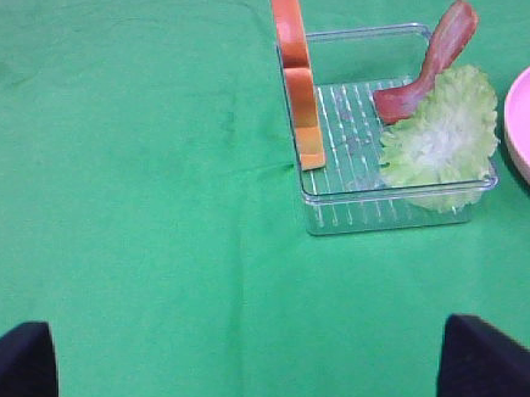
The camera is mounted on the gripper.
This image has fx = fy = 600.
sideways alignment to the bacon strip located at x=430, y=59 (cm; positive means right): +16.0
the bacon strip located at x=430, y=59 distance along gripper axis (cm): 40.5
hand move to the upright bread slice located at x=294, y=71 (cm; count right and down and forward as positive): +3.9, -1.0, +32.1
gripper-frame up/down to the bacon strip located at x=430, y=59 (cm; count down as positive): -0.6
